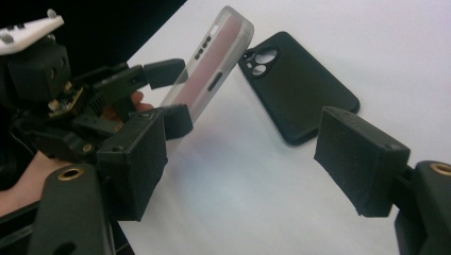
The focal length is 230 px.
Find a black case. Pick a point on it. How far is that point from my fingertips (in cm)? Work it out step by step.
Where the fingertips would meet: at (243, 140), depth ≈ 11.2 cm
Black case: at (297, 84), depth ≈ 25.3 cm
Forward = object depth - fingertip depth = 25.3 - 11.2 = 14.1 cm
Right of the fingertips ≈ 7.0 cm
Down from the fingertips ≈ -5.4 cm
Straight-line distance = √(forward² + right² + down²) = √(14.1² + 7.0² + (-5.4)²) = 16.6 cm
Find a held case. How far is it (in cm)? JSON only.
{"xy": [213, 64], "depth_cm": 16.7}
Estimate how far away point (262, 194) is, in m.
0.215
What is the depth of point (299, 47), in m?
0.282
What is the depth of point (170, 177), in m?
0.275
